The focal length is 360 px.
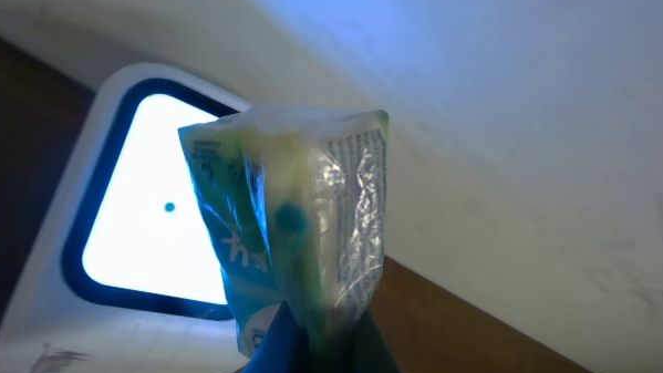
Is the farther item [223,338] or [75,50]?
[75,50]

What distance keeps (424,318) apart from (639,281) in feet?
0.613

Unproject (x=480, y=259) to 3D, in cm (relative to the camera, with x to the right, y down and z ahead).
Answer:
(13.1, 6.4, 31.9)

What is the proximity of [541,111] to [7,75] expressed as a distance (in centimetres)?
28.6

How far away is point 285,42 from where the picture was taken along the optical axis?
179 mm

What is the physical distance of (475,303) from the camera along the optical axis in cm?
39.0

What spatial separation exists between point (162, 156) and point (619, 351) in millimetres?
565

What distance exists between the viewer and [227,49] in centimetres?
18.6

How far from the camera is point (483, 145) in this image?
217 millimetres

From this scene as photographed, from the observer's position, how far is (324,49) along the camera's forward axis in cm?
17.9

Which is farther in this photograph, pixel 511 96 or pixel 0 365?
pixel 511 96

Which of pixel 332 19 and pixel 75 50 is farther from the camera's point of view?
pixel 75 50

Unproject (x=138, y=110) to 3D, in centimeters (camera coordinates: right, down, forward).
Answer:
(-7.2, -2.9, 13.2)

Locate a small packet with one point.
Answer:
(302, 199)

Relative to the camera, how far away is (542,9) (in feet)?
0.504

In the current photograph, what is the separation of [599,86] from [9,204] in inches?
11.42

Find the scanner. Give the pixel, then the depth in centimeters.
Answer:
(137,228), 12.9 centimeters

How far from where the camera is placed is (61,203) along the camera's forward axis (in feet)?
0.382

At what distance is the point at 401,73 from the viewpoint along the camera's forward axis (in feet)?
0.607
